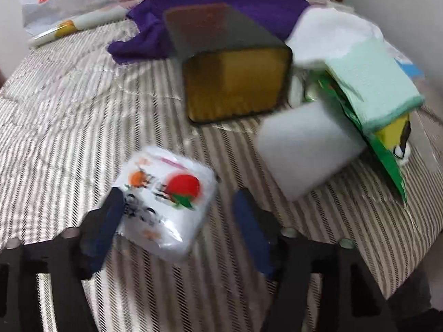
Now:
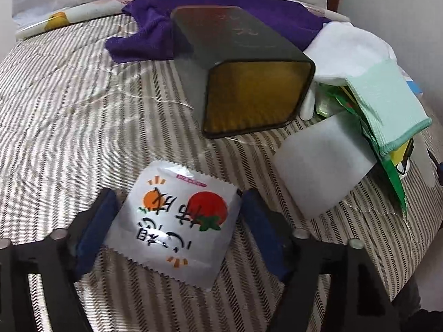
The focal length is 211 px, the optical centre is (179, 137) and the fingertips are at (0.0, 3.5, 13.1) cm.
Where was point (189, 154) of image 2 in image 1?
[175, 141]
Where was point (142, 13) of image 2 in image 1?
[142, 17]
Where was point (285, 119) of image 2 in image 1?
[272, 106]
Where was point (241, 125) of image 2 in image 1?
[228, 114]
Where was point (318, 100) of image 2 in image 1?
[306, 86]
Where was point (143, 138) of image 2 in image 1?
[137, 130]
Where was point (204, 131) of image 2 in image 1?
[191, 120]
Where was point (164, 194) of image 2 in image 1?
[149, 175]
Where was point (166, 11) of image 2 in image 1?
[160, 14]
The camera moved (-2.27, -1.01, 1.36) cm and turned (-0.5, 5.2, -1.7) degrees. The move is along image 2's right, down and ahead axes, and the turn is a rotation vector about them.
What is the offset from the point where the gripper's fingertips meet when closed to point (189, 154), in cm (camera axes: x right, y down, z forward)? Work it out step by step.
Same point in image 1: (175, 141)
Lens distortion: small
Corrected for the turn = (175, 141) rotated by (0.5, -5.2, 1.7) degrees = (156, 139)
Shift in x = 156 - 189 = -33 px
Pixels from centre = 156 - 179 = -23 px
Depth = (focal length × move right - pixels from centre × move ahead) / shift = (211 × (-2.27) - (-23) × 1.36) / (-33) = (-478.97 - (-31.28)) / (-33) = -447.69 / (-33) = 13.6 cm
Right of the camera = (x - centre x) × depth / focal length = (189 - 179) × 13.6 / 211 = 0.6 cm
Down from the camera = (y - centre y) × depth / focal length = (154 - 137) × 13.6 / 211 = 1.1 cm
From the fingertips = (right, down, depth) - fingertips = (0.6, 1.1, 13.6) - (0.0, 3.5, 13.1) = (0.6, -2.4, 0.5) cm
Between the fingers? no
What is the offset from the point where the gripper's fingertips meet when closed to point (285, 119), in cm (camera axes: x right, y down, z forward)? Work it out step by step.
Same point in image 1: (272, 106)
Lens distortion: too large to triangulate
Depth ≈ 15.4 cm
Right of the camera ≈ 8.5 cm
Down from the camera ≈ -1.5 cm
From the fingertips = (right, down, depth) - fingertips = (8.5, -1.5, 15.4) - (0.0, 3.5, 13.1) = (8.5, -5.0, 2.3) cm
Between the fingers? no
